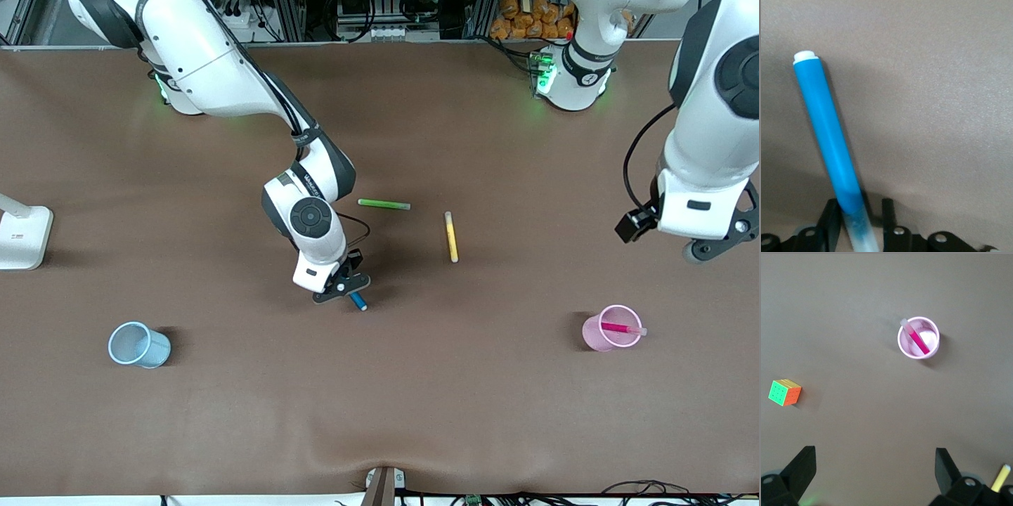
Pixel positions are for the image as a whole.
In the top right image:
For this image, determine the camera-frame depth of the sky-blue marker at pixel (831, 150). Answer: ~0.134 meters
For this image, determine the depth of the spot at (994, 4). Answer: ~0.142 meters
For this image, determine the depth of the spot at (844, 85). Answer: ~0.145 meters
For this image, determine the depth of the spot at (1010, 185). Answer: ~0.157 meters
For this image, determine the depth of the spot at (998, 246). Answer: ~0.162 meters
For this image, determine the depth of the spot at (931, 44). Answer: ~0.143 meters
